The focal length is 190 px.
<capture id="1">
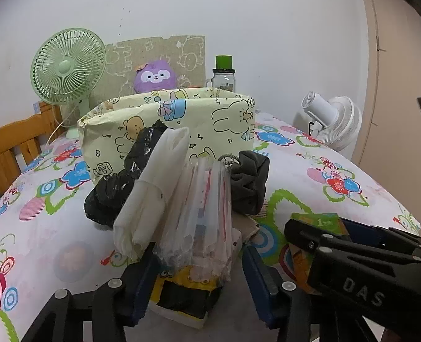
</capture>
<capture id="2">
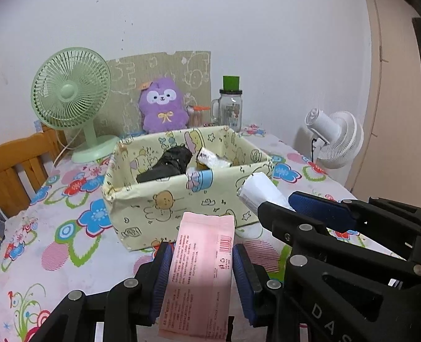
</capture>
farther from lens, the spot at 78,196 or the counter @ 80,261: the spot at 78,196
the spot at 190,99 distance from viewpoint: 26.0 inches
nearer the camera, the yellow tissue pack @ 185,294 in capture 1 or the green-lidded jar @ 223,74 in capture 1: the yellow tissue pack
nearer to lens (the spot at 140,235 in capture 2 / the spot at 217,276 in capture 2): the spot at 217,276 in capture 2
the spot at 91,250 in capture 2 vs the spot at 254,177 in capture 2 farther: the spot at 91,250 in capture 2
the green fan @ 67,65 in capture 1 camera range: 12.3 inches
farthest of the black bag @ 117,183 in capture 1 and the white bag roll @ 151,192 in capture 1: the black bag
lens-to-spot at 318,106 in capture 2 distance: 33.1 inches
